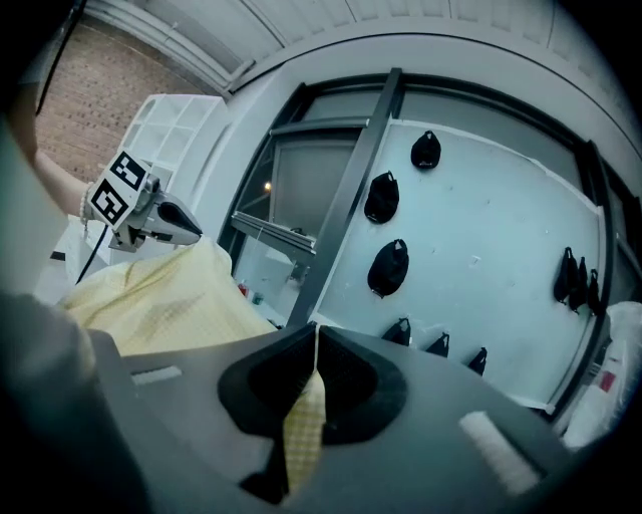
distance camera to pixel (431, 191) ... 58.5 cm
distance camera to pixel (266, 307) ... 110.6 cm
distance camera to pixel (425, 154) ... 58.0 cm
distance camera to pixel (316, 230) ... 103.5 cm
